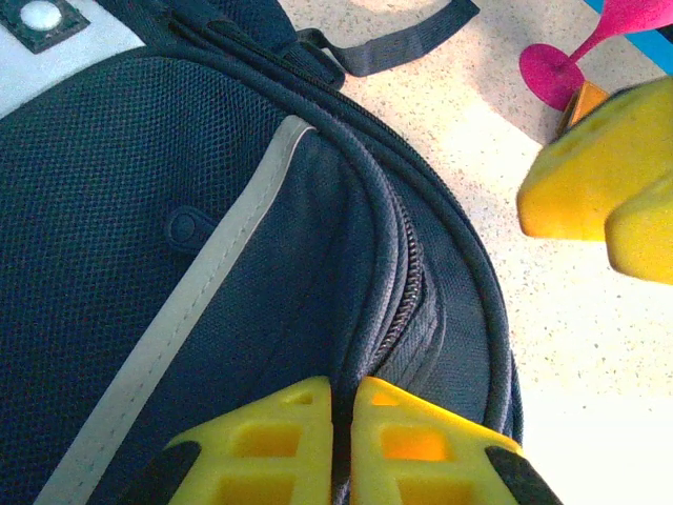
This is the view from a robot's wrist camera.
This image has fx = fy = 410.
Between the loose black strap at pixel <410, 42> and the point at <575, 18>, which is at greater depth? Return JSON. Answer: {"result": "point at <575, 18>"}
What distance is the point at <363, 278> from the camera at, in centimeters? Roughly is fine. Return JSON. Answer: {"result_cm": 9}
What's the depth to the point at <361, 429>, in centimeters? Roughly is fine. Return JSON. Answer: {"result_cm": 7}
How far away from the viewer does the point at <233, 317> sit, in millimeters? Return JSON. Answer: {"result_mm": 106}
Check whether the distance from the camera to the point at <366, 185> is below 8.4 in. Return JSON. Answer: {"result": true}
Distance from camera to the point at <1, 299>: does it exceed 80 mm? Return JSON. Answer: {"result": true}
